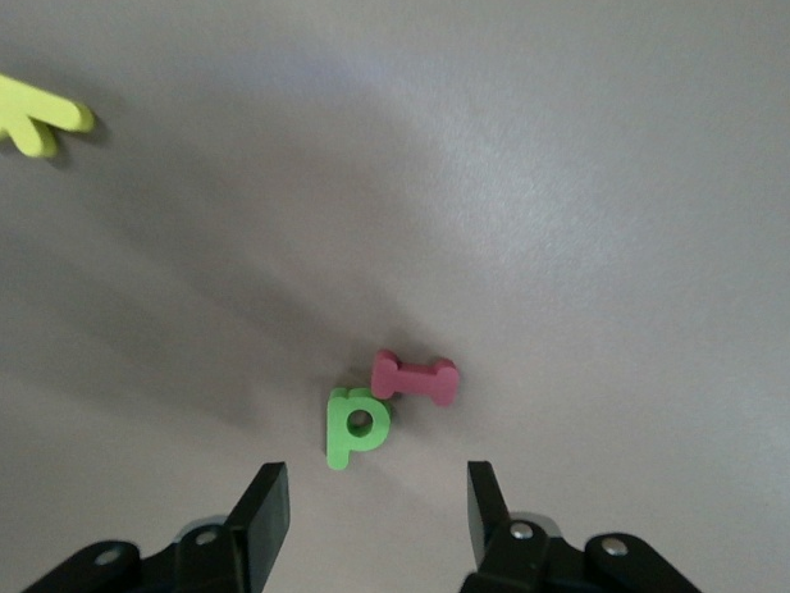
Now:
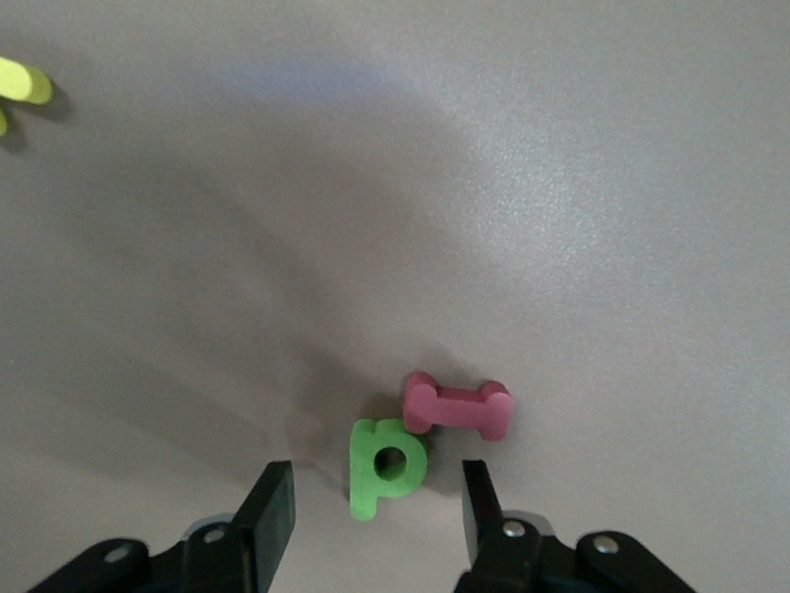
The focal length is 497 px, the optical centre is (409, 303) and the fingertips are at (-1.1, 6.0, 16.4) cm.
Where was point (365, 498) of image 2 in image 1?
[339, 452]
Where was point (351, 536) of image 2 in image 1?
[327, 483]
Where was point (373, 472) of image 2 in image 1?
[345, 430]
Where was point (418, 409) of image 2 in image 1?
[382, 379]
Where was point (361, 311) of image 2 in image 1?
[338, 294]
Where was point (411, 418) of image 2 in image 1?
[377, 386]
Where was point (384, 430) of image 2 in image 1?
[355, 397]
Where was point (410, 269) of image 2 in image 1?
[379, 256]
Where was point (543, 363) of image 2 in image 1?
[485, 343]
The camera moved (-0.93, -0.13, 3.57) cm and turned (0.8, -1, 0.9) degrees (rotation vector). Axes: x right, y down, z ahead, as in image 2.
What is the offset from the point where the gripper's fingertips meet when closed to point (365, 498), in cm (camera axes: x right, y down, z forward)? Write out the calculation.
Same point in image 1: (339, 452)
Lens distortion: small
Without the rotation = (339, 452) rotated by (-0.8, 1, -0.9) degrees = (350, 460)
Disparity in y = 460 - 498 = -38 px
Pixels from centre = 460 - 303 = 157 px
Depth = (focal length * move down - pixels from centre * move ahead) / disparity = (497 * (-0.13) - 157 * 3.57) / (-38) = (-64.61 - 560.49) / (-38) = -625.1 / (-38) = 16.4 cm
Right of the camera = (x - centre x) * depth / focal length = (365 - 409) * 16.4 / 497 = -1.5 cm
Down from the camera = (y - centre y) * depth / focal length = (498 - 303) * 16.4 / 497 = 6.4 cm
Offset = (right, down, depth) - fingertips = (-1.5, 6.4, 16.4) - (-1.1, 6.0, 16.4) = (-0.4, 0.4, 0.0) cm
Would the fingertips close on that exact spot? yes
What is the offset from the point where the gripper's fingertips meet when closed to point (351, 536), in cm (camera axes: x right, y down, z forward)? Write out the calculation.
Same point in image 1: (327, 483)
Lens distortion: small
Without the rotation = (327, 483) rotated by (-0.8, 1, -0.9) degrees = (338, 492)
Disparity in y = 492 - 536 = -44 px
Pixels from centre = 492 - 303 = 189 px
Depth = (focal length * move down - pixels from centre * move ahead) / disparity = (497 * (-0.13) - 189 * 3.57) / (-44) = (-64.61 - 674.73) / (-44) = -739.34 / (-44) = 16.8 cm
Right of the camera = (x - centre x) * depth / focal length = (351 - 409) * 16.8 / 497 = -2.0 cm
Down from the camera = (y - centre y) * depth / focal length = (536 - 303) * 16.8 / 497 = 7.9 cm
Offset = (right, down, depth) - fingertips = (-2.0, 7.9, 16.8) - (-1.1, 6.0, 16.4) = (-0.9, 1.9, 0.4) cm
Would the fingertips close on that exact spot? no
